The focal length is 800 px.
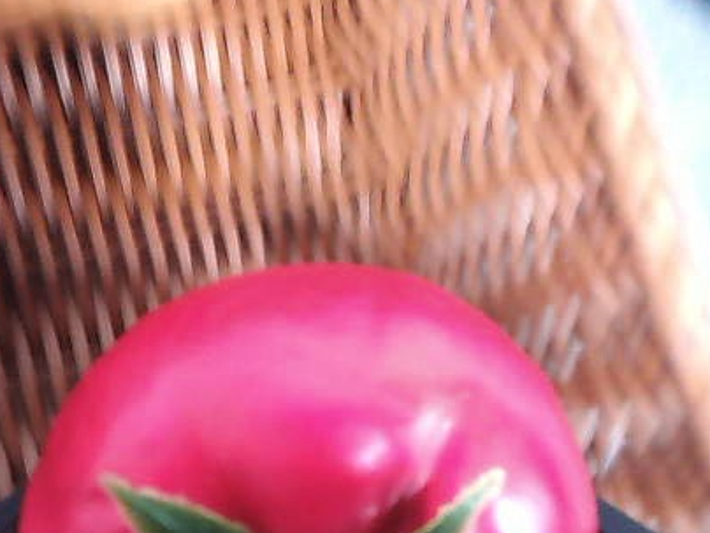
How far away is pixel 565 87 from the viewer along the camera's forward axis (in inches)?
5.53

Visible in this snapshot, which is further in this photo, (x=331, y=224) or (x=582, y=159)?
(x=331, y=224)

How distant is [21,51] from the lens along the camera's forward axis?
0.535 feet

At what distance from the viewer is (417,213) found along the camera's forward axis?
0.170 metres

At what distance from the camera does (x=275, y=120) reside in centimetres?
17.7

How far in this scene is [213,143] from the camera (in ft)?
0.565

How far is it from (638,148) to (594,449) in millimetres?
53

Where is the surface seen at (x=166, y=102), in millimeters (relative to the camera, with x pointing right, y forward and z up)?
(-41, 171, 35)

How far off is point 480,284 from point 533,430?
63mm

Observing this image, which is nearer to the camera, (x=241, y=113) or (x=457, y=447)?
(x=457, y=447)

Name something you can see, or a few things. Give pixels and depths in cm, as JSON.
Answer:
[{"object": "tomato", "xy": [304, 481], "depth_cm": 8.7}, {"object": "wicker basket", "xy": [427, 111], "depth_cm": 16.4}]

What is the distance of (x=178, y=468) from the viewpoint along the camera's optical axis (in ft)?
0.291

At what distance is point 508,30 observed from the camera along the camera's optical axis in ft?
0.484

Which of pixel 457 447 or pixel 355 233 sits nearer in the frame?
pixel 457 447

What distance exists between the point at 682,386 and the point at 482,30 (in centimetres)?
7.2

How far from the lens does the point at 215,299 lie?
10.4 cm

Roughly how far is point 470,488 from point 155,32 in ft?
0.410

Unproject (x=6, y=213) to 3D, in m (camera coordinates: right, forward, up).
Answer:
(-0.070, 0.157, 0.011)
